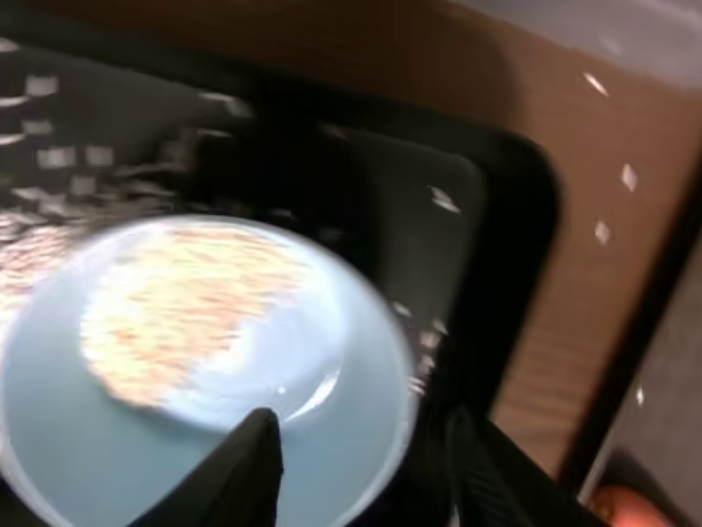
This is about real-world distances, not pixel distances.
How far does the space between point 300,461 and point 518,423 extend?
0.10 m

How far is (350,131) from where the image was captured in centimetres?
16.9

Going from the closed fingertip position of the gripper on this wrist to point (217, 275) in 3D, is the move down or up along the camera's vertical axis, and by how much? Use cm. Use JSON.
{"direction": "up", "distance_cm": 2.9}

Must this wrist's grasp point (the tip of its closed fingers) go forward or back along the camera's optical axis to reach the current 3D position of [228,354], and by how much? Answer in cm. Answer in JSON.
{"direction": "forward", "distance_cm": 8.4}

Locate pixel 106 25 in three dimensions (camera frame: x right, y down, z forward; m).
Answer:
(-0.079, -0.077, 0.154)

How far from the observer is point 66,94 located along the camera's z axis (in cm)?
15.7

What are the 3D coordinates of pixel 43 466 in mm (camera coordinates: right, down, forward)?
(-101, 67, 158)

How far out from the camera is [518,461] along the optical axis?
2.67 inches

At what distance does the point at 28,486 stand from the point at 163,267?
8.1 centimetres

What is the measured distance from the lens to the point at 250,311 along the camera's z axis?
0.575 ft

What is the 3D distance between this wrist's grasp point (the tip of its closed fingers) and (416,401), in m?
0.12

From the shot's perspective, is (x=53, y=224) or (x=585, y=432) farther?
(x=585, y=432)

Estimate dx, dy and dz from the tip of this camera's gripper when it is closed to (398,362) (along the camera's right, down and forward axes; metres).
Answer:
(0.015, 0.001, 0.074)

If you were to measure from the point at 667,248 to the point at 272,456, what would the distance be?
185 mm

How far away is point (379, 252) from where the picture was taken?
0.18 m

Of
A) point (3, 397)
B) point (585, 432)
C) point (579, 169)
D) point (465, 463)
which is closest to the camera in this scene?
point (465, 463)

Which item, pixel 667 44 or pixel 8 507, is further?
pixel 8 507

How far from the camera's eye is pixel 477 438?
0.08 metres

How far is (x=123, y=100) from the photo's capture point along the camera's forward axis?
0.16m

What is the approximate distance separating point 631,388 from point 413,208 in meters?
0.13

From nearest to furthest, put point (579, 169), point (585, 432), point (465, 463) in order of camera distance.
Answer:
point (465, 463), point (579, 169), point (585, 432)

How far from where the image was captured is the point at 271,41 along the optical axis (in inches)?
6.24

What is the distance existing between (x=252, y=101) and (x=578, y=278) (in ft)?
0.48

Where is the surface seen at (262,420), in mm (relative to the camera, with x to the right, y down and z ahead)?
(-16, 28, 86)

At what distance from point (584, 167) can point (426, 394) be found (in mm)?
112

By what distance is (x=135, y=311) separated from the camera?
0.564 feet
